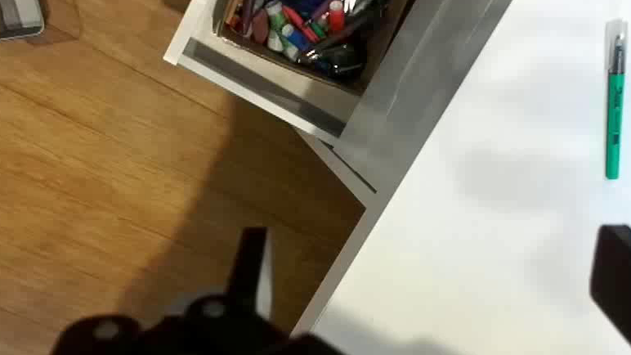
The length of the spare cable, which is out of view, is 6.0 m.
[request] Range to the point at (518, 56)?
[reply] 47.9 centimetres
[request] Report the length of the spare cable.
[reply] The spare cable is 6.0 m long.
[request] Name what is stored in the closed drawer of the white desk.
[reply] The drawer is actually open, and it holds a jumble of colourful items such as pens or markers.
[request] what is distance of the point at (40, 196) to the camera
[reply] 115.0 centimetres
[request] Would you say the point at (43, 218) is behind the green pen at pixel (614, 111), depth-wise, from the camera's view?
[reply] Yep
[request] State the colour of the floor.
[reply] Brown
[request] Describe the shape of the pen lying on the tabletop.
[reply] Long, thin and straight
[request] Which one's further back, the point at (80, 110) or the point at (264, 38)?
[reply] The point at (80, 110)
